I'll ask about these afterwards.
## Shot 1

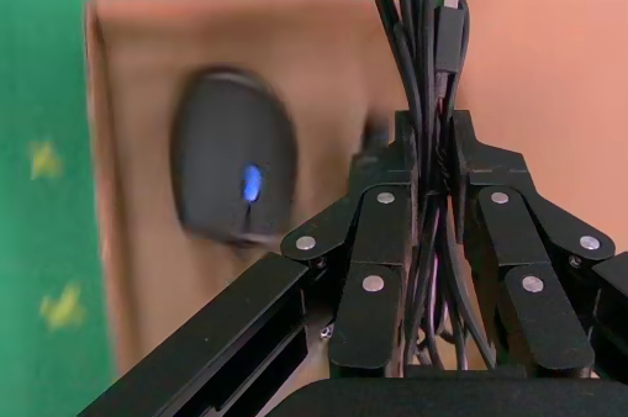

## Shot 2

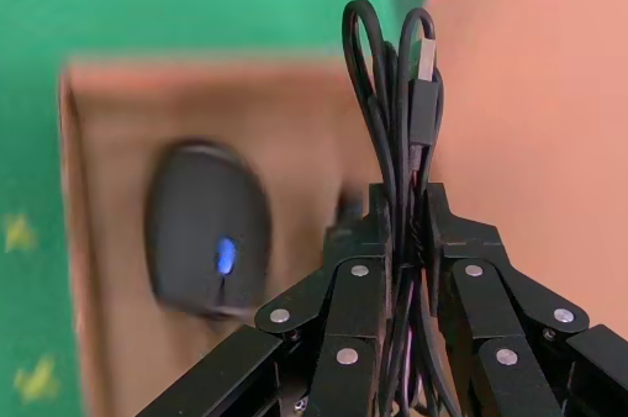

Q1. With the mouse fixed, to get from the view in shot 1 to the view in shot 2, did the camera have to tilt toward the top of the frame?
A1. yes

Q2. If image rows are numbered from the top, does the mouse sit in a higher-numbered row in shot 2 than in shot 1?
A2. yes

